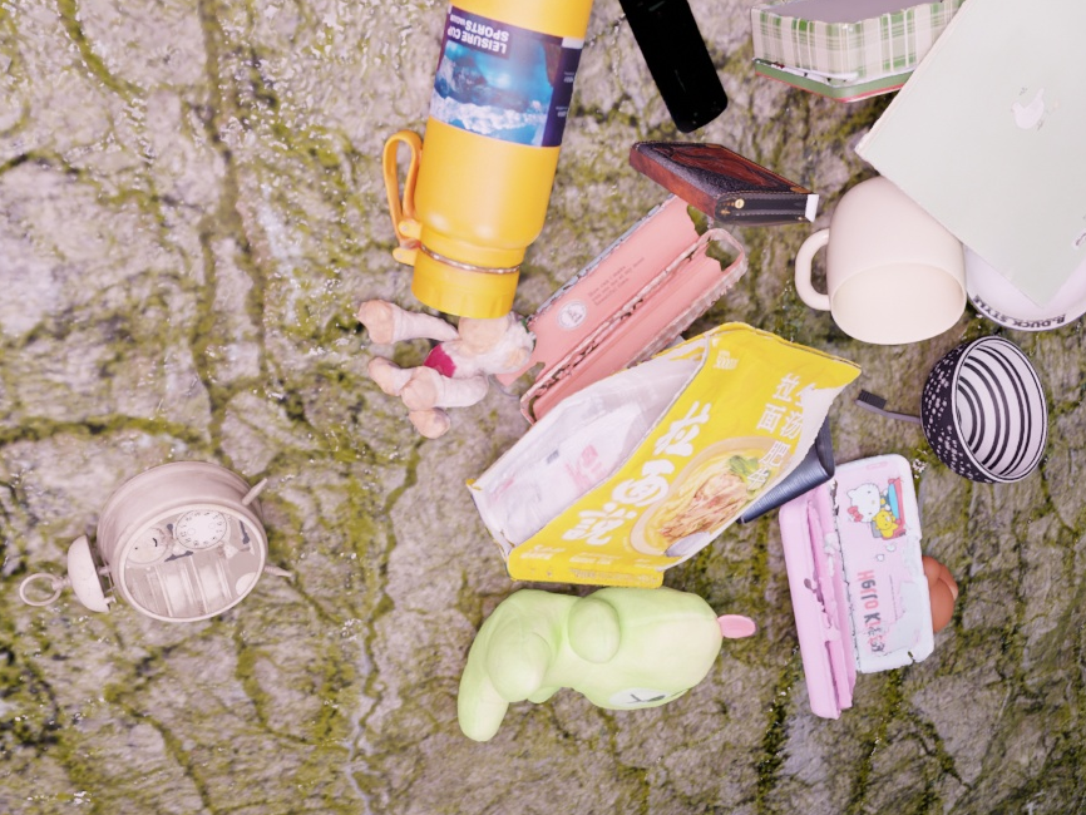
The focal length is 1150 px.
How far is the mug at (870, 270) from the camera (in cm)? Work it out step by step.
Opposite edges: (832, 212), (959, 319)
Actual span ~ 11.9 cm
Span in pixels = sqrt((959 - 832)**2 + (319 - 212)**2) = 166 px
Depth = focal length * actual span / span in pixels = 1150 * 11.9 / 166 = 82.4 cm
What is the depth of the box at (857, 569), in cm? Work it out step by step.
Opposite edges: (897, 454), (822, 717)
Actual span ~ 22.9 cm
Span in pixels = sqrt((897 - 822)**2 + (717 - 454)**2) = 273 px
Depth = focal length * actual span / span in pixels = 1150 * 22.9 / 273 = 96.5 cm
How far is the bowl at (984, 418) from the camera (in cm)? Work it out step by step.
Opposite edges: (986, 335), (986, 482)
Actual span ~ 12.2 cm
Span in pixels = 482 - 335 = 147 px
Depth = focal length * actual span / span in pixels = 1150 * 12.2 / 147 = 95.4 cm
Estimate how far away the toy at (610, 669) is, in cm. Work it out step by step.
Opposite edges: (457, 688), (754, 628)
Actual span ~ 22.3 cm
Span in pixels = sqrt((754 - 457)**2 + (688 - 628)**2) = 303 px
Depth = focal length * actual span / span in pixels = 1150 * 22.3 / 303 = 84.6 cm
